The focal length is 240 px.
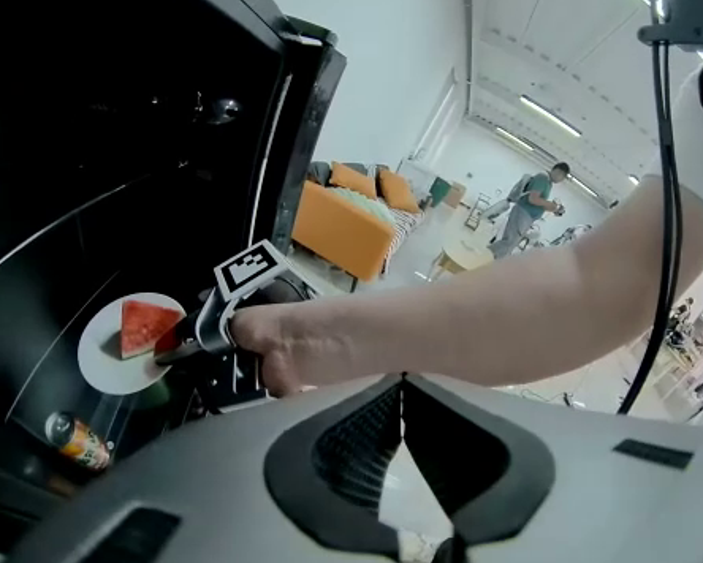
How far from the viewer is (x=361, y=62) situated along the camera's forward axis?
135.6 centimetres

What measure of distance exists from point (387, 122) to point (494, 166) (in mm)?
3007

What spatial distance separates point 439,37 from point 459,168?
8.414 ft

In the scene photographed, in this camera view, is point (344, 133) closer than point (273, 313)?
No

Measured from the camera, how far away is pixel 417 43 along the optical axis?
1.628 meters

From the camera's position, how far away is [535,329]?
138mm

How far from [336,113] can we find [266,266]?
174.8 cm

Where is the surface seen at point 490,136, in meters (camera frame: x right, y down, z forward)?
(2.626, -2.869, 3.663)

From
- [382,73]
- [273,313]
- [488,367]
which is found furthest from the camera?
[382,73]

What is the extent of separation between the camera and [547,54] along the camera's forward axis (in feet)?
5.283

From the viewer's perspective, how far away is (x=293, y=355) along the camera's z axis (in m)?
0.191

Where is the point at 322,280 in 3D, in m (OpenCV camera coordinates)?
(-0.213, -0.005, 1.763)

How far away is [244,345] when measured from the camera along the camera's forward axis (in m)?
0.203

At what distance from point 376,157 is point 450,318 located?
2.577 meters

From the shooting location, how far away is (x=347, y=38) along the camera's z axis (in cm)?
112.2

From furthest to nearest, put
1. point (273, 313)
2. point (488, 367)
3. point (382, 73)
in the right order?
1. point (382, 73)
2. point (273, 313)
3. point (488, 367)

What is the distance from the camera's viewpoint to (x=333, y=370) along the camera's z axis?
18.1cm

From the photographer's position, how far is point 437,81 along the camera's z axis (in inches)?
93.70

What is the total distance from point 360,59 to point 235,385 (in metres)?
2.014

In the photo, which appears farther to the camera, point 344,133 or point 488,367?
point 344,133

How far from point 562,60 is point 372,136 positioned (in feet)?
9.318

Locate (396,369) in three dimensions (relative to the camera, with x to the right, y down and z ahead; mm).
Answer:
(30, 62, 163)
